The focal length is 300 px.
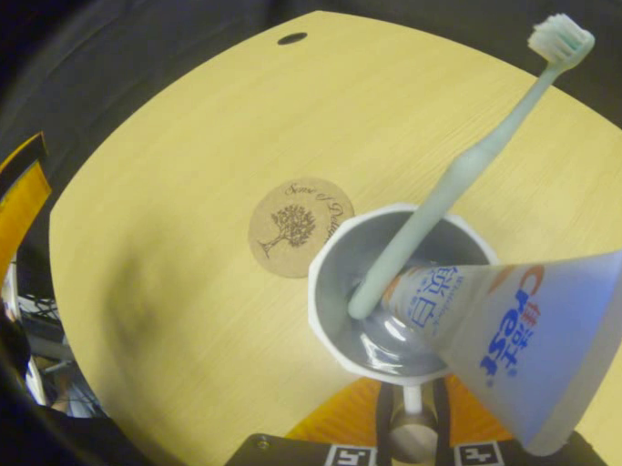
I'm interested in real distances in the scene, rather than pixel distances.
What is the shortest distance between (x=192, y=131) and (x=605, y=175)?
0.52m

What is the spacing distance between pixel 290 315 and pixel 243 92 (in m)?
0.35

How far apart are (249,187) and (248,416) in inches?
9.34

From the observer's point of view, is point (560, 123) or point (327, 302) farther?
point (560, 123)

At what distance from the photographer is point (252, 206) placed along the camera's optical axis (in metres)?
0.28

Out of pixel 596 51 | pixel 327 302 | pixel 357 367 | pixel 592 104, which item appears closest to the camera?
pixel 357 367

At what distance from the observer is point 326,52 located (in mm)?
376

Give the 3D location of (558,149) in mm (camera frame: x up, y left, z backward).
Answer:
(105, -242, -207)

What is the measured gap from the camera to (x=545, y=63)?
236mm

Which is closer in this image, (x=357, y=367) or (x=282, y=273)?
(x=357, y=367)

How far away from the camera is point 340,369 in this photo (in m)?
0.20

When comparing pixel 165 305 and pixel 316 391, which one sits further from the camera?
pixel 165 305

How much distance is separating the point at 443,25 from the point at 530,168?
1.135ft

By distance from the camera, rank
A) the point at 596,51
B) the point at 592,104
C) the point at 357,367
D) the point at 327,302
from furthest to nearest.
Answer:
the point at 592,104, the point at 596,51, the point at 327,302, the point at 357,367

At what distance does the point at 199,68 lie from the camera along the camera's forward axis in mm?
491

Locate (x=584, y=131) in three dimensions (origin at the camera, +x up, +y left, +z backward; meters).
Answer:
(0.144, -0.295, -0.205)

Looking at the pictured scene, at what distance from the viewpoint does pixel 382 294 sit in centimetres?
13.7

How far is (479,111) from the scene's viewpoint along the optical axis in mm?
252

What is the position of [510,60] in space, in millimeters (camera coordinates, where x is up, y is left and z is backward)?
(300, -256, -282)

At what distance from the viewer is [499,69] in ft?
0.91

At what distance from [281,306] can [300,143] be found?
18.3cm

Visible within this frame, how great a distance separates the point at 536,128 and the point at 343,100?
222 millimetres

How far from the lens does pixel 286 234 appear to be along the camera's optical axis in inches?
9.90
